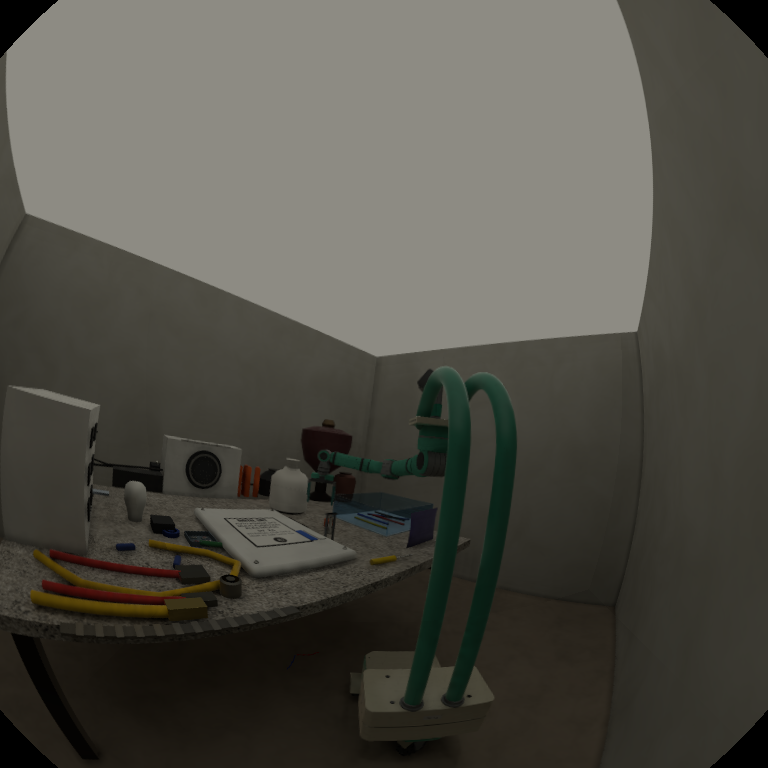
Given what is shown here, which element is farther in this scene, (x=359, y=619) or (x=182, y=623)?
(x=359, y=619)

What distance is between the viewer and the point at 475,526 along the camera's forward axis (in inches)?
101.96

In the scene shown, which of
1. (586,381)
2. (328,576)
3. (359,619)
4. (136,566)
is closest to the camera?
(136,566)

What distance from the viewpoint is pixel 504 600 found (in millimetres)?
1998

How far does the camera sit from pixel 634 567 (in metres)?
1.33

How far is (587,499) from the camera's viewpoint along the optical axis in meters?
2.01

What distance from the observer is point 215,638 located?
1.09 meters

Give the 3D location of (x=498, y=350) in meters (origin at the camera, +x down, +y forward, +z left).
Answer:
(-0.335, 2.878, -1.145)

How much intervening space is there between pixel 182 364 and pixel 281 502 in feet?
4.53

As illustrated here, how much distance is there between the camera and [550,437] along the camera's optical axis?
2362 mm

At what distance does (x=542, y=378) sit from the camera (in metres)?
2.53

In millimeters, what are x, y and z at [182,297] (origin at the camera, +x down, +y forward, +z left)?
(-719, 2067, 1674)

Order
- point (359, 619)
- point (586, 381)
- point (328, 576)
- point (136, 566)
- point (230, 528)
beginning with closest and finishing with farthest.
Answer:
point (136, 566)
point (328, 576)
point (230, 528)
point (359, 619)
point (586, 381)

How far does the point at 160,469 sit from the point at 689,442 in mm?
2746

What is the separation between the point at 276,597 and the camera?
2.431 feet

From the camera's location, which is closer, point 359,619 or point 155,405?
point 359,619

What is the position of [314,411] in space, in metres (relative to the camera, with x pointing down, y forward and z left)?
(0.290, 3.135, 0.733)

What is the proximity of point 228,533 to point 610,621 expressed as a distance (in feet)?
8.77

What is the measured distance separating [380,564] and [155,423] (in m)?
1.96

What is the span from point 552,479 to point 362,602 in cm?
187.1

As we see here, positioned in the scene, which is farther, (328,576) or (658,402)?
(658,402)

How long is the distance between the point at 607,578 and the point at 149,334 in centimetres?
420.9

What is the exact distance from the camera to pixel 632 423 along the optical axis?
190.4 centimetres
